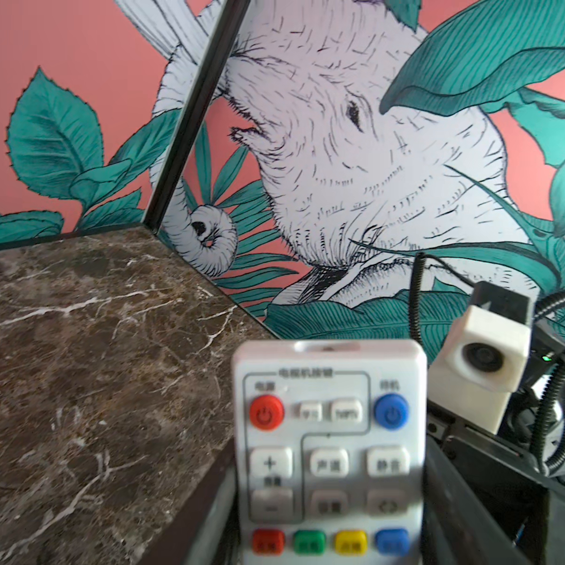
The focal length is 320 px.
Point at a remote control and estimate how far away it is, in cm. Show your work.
Pixel: (330, 401)
Edges: (236, 452), (424, 452)
Size in pixels = 424 − 236 = 188 px
True size ≈ 4.7 cm
Depth = focal length × true size / size in pixels = 320 × 4.7 / 188 = 8.0 cm
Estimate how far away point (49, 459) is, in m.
0.356
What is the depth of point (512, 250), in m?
0.623
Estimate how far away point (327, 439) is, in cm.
7.9
